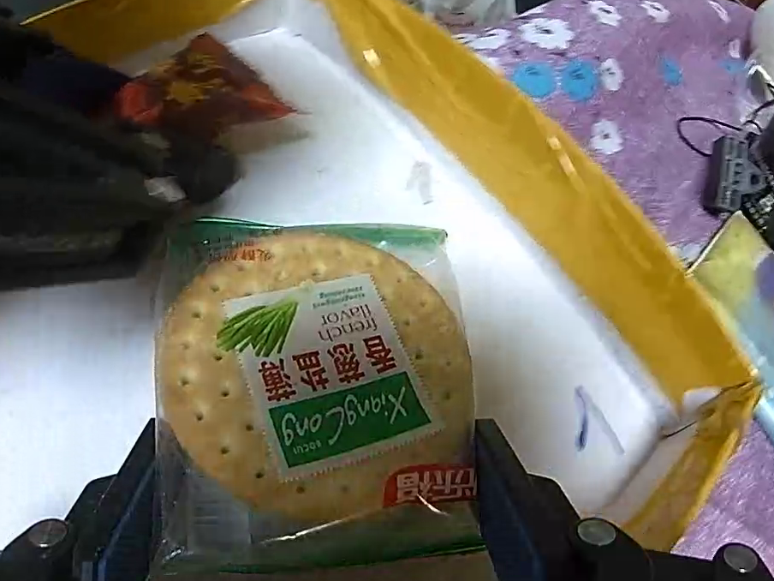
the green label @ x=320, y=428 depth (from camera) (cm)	10.4
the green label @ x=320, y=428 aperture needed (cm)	1.3
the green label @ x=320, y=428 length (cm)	3.2
